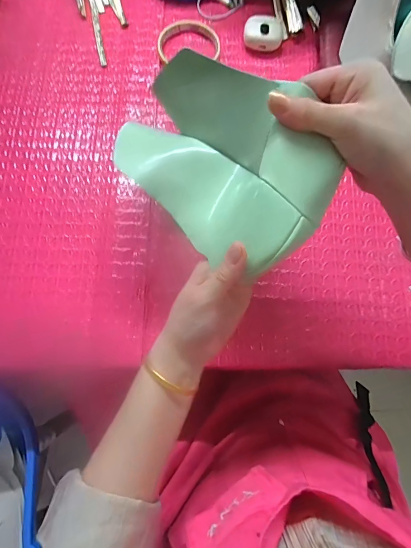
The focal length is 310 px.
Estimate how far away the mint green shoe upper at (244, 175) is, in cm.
23.1
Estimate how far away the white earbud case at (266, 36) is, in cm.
42.5
